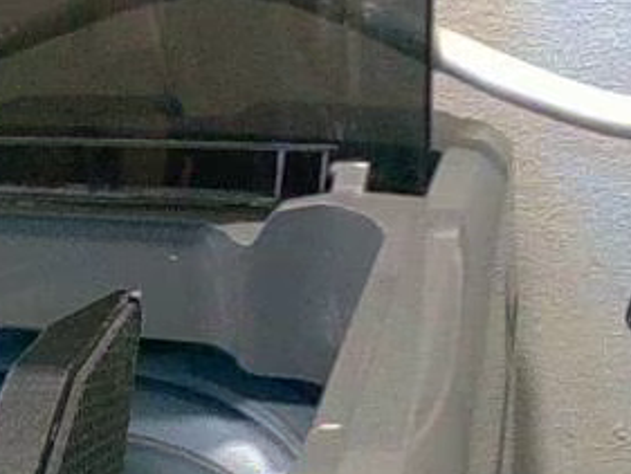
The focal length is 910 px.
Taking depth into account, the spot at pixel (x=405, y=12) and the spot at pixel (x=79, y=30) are 0.162 m apart.
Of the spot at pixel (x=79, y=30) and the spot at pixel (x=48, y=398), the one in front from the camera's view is the spot at pixel (x=48, y=398).
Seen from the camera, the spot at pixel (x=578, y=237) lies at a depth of 0.562 m.
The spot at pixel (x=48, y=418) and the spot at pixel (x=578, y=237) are 0.516 m apart.
